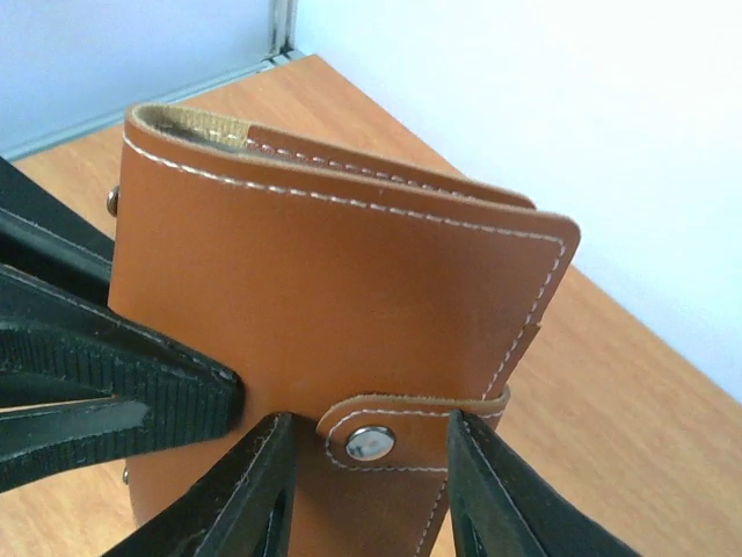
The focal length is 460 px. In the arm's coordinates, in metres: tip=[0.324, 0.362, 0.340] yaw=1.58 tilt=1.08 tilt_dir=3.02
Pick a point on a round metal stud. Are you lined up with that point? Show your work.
Round metal stud: pixel (372, 441)
Spot straight below the gripper: (370, 436)
Error right in the image ≈ -0.001 m
Error up in the image ≈ -0.002 m
Image right, in the arm's axes = (cos(yaw), sin(yaw)) = (cos(1.58), sin(1.58)) = (-0.009, 1.000)
Image up, in the arm's axes = (-sin(yaw), cos(yaw)) = (-1.000, -0.009)
Move = error right * image right + error up * image up = -0.001 * (-0.009, 1.000) + (-0.002) * (-1.000, -0.009) = (0.002, -0.001) m
Goal = tip + move = (0.324, 0.362) + (0.002, -0.001) = (0.326, 0.361) m
Length of the move = sqrt(0.002^2 + (-0.001)^2) = 0.002 m
Lined up (within 0.02 m)? 0.002 < 0.02, so yes
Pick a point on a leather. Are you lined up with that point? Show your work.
Leather: pixel (341, 275)
Spot straight below the gripper: (370, 436)
Error right in the image ≈ -0.013 m
Error up in the image ≈ 0.015 m
Image right, in the arm's axes = (cos(yaw), sin(yaw)) = (cos(1.58), sin(1.58)) = (-0.009, 1.000)
Image up, in the arm's axes = (-sin(yaw), cos(yaw)) = (-1.000, -0.009)
Move = error right * image right + error up * image up = -0.013 * (-0.009, 1.000) + 0.015 * (-1.000, -0.009) = (-0.015, -0.013) m
Goal = tip + move = (0.324, 0.362) + (-0.015, -0.013) = (0.309, 0.349) m
Length of the move = sqrt((-0.015)^2 + (-0.013)^2) = 0.01985 m
Lined up (within 0.02 m)? 0.01985 < 0.02, so yes
